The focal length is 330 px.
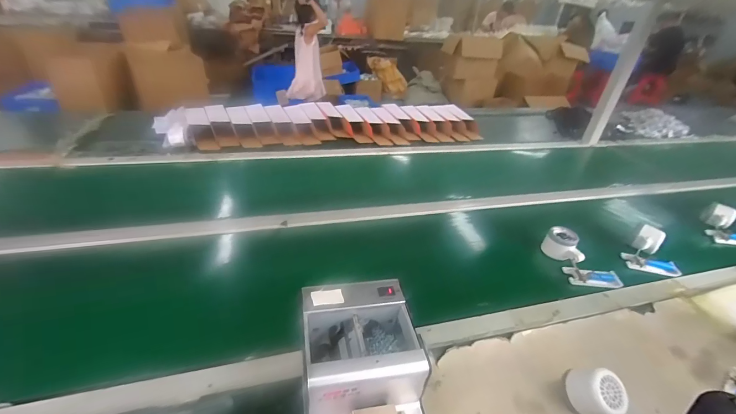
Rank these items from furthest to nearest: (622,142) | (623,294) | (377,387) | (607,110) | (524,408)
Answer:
(622,142) > (607,110) > (623,294) > (524,408) > (377,387)

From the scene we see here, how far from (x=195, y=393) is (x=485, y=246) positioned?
2.155 feet

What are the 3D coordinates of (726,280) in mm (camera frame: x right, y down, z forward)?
(757, 156, 704)

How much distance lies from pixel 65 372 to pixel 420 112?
1.31 meters

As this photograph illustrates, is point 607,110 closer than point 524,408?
No

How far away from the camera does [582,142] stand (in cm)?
132.1

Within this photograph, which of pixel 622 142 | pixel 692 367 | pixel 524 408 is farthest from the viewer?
pixel 622 142

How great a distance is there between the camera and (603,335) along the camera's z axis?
552 mm

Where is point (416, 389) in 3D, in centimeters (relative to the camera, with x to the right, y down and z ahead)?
(5.3, 20.1, 36.6)

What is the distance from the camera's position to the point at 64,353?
2.663 ft

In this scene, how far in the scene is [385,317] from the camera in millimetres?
401

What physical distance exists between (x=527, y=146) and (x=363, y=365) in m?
1.40

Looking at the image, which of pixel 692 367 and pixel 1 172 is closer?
pixel 692 367

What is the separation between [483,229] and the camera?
831 mm

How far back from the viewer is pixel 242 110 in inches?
44.10

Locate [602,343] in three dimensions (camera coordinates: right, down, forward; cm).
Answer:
(38.0, 22.1, 53.8)

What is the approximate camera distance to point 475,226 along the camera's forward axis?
0.84m

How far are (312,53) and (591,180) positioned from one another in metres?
1.88

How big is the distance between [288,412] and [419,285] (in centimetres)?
54.4

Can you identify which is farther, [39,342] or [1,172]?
[1,172]

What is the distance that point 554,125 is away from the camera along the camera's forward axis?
1619 millimetres

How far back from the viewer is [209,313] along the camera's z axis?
1.22 meters

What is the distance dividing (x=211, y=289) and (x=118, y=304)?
295mm
